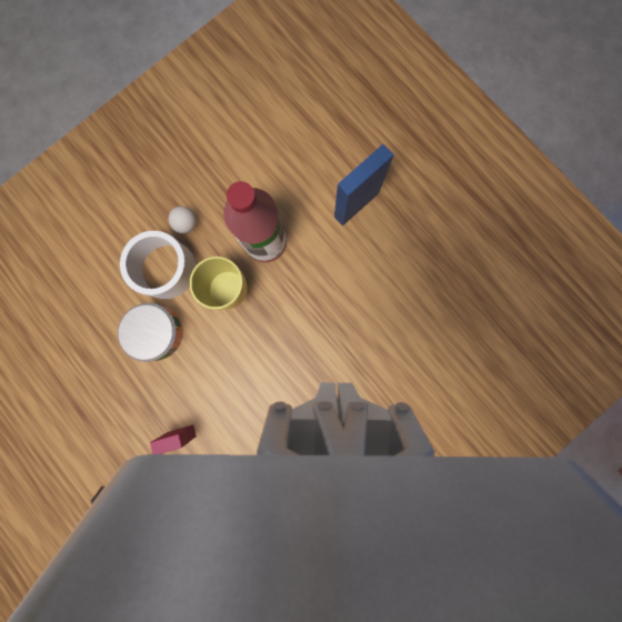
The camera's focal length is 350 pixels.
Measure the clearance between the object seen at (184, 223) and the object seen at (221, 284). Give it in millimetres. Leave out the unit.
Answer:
72
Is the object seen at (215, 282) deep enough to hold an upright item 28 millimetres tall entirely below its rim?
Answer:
yes
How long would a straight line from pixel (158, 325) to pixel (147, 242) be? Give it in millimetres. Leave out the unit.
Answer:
125
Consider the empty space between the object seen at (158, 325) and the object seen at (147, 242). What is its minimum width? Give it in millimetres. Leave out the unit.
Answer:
10
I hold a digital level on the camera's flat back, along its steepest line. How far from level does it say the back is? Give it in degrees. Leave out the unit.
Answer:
5
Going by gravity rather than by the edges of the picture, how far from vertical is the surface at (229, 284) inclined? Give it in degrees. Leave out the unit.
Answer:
90
